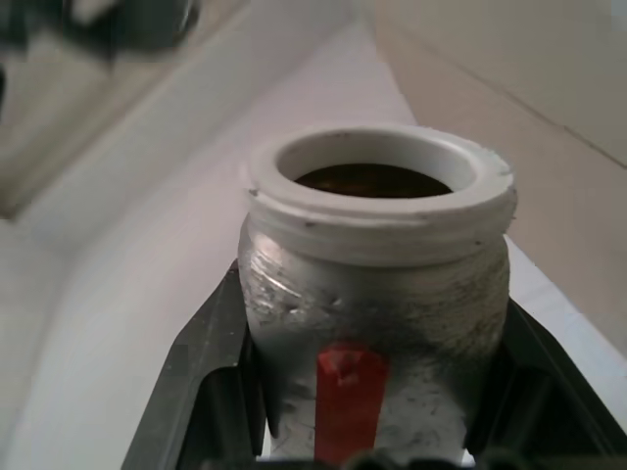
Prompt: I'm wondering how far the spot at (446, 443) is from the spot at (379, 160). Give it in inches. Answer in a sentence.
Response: A straight line from the spot at (379, 160) to the spot at (446, 443) would be 2.0 inches long.

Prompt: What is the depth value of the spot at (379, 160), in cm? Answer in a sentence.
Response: The camera is separated from the spot at (379, 160) by 6.9 centimetres.

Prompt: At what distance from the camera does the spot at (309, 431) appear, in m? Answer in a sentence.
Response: The distance from the camera to the spot at (309, 431) is 0.067 metres.

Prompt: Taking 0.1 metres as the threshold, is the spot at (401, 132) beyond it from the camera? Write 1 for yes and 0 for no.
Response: 0

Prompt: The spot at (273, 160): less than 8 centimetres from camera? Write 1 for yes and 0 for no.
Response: 1

